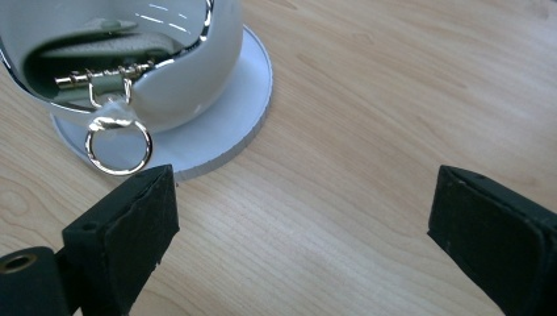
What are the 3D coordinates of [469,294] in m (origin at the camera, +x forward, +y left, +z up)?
(0.180, -0.122, -0.087)

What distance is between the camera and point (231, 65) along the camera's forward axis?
0.539ft

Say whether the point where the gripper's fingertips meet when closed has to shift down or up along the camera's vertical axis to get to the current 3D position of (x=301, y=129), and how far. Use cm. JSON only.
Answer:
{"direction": "up", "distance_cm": 2.8}

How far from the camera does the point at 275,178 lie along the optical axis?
0.205 m

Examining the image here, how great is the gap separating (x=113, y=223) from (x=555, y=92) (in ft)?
1.168

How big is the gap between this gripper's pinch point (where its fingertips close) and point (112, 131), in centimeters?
8.9

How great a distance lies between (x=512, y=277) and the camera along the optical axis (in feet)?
0.212

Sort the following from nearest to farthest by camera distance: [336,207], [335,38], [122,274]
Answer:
1. [122,274]
2. [336,207]
3. [335,38]

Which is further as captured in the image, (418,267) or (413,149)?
(413,149)

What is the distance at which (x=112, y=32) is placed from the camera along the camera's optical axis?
0.625 ft

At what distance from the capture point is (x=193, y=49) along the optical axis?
0.444 ft

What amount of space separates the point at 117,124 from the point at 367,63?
214mm

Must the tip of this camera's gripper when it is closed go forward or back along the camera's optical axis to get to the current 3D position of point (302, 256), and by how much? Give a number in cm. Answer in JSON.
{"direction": "forward", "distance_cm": 7.1}

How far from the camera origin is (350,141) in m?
0.223

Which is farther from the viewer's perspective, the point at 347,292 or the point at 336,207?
the point at 336,207

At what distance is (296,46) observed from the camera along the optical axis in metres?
0.264

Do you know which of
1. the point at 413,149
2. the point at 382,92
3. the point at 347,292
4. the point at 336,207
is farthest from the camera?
the point at 382,92

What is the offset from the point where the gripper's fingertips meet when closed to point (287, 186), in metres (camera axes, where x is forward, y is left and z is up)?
(0.091, 0.002, -0.014)

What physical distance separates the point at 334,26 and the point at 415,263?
221mm

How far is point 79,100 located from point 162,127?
4.0cm

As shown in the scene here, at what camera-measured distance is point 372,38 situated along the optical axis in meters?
0.275

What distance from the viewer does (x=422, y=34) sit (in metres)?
0.282

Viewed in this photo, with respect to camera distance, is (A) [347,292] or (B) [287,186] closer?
(A) [347,292]

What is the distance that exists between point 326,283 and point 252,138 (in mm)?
111

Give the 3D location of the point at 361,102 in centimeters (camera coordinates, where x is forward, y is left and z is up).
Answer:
(24.0, -7.1, 4.7)

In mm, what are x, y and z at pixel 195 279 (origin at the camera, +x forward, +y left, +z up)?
(174, 51, -75)

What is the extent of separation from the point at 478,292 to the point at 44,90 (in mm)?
278
